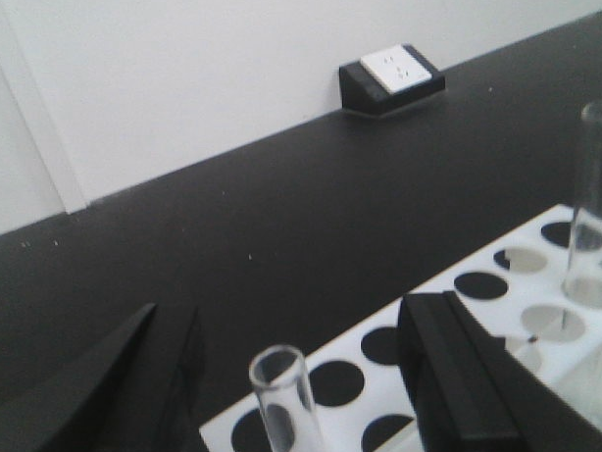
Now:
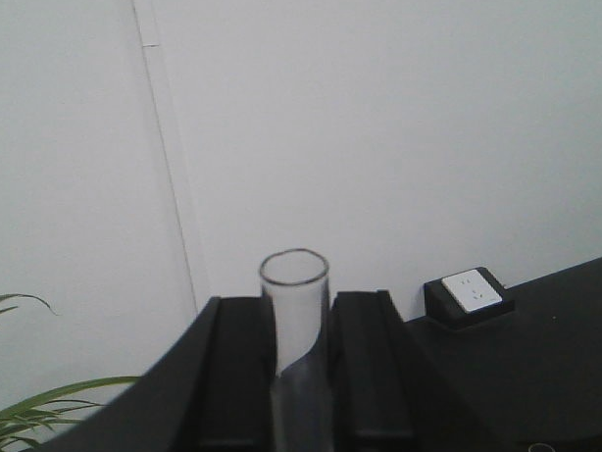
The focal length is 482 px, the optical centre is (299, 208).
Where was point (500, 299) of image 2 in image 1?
[429, 75]
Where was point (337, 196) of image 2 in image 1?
out of view
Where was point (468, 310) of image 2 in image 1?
[392, 90]
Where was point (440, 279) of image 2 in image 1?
[358, 59]
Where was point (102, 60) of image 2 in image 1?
out of view
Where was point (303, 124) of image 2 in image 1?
out of view
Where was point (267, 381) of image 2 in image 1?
on the gripper
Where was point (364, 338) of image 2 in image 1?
on the gripper
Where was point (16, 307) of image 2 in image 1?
out of view
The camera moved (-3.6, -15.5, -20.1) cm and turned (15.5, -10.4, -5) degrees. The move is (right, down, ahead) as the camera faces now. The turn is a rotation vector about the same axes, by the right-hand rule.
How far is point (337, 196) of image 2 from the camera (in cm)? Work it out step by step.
In image 1: out of view, so can't triangulate
Estimated depth ≈ 88.2 cm
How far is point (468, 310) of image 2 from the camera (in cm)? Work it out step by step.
In image 1: (392, 90)
Lens distortion: small
Without the rotation = (392, 90) rotated by (-15.5, 10.4, 5) degrees = (488, 233)
Shift in y = 233 − 310 = -77 px
Pixels from centre = 233 − 208 = 25 px
Depth = (focal length × move down − pixels from centre × move ahead) / shift = (482 × (-15.5) − 25 × (-20.1)) / (-77) = (-7471 − (-502.5)) / (-77) = -6968.5 / (-77) = 90.5 cm
